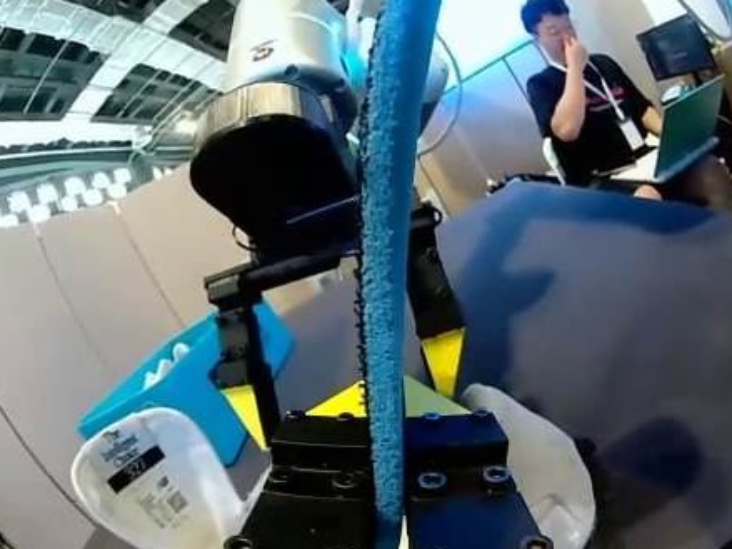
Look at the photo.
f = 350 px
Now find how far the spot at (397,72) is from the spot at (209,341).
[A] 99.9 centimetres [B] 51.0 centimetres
B
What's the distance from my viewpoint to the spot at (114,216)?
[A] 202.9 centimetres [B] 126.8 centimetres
A
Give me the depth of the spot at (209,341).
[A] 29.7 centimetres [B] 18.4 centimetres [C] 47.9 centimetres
C
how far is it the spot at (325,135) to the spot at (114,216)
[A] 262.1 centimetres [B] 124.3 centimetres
A
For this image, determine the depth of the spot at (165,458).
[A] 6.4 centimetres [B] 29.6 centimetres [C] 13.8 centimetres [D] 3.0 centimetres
C
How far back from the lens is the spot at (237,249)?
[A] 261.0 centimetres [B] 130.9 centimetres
A
